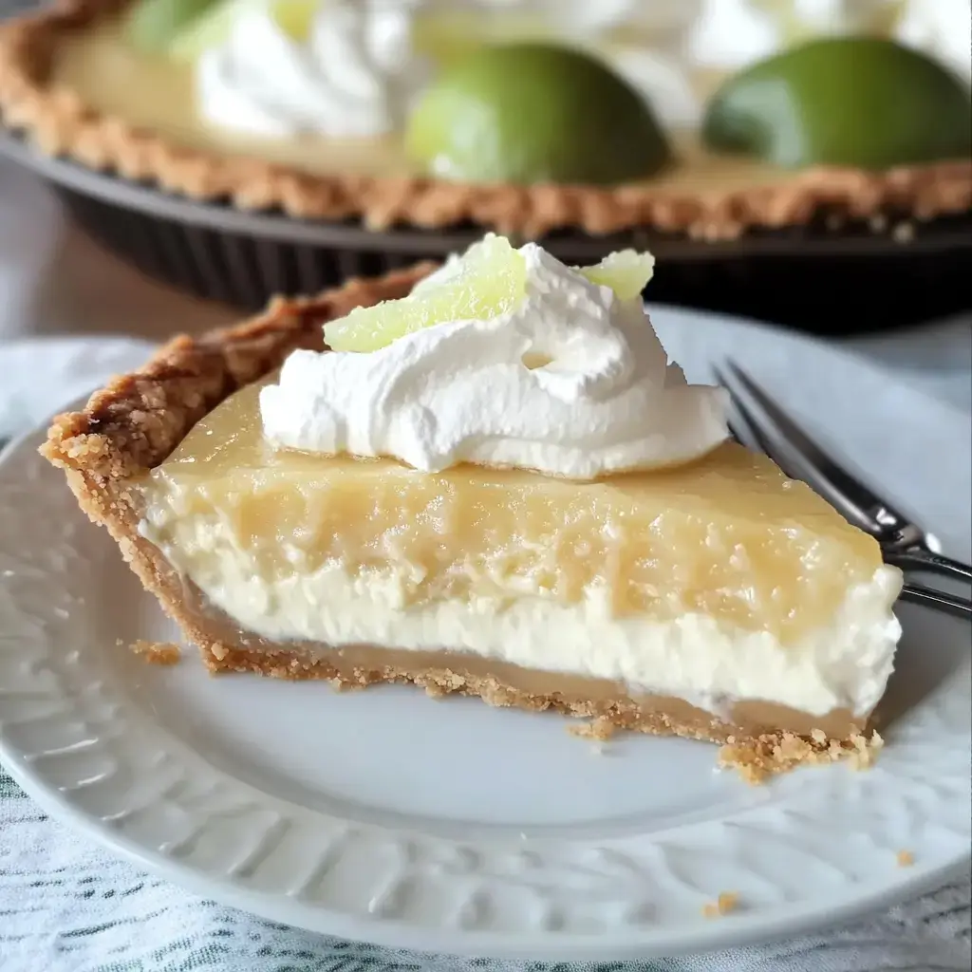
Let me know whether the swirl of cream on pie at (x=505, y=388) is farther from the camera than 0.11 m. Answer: Yes
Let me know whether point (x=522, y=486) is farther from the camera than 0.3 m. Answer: No
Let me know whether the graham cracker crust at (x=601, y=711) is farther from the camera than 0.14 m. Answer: Yes
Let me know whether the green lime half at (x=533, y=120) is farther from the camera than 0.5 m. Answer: No
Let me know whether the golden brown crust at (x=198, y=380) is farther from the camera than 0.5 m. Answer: No
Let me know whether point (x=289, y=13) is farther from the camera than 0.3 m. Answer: Yes
